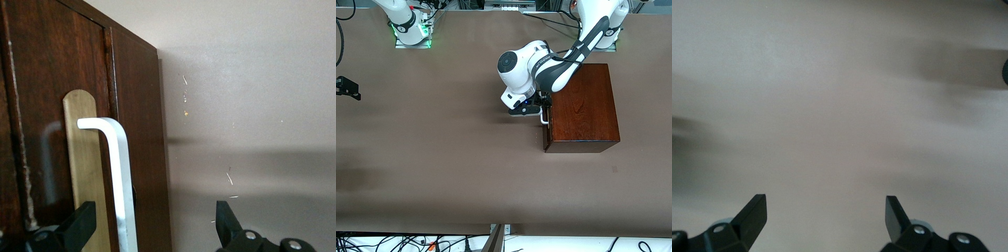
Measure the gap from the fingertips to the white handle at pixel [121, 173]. 48 millimeters.
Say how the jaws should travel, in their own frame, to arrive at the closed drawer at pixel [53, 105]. 62 millimeters to the left / 80 millimeters up / 31 millimeters back.
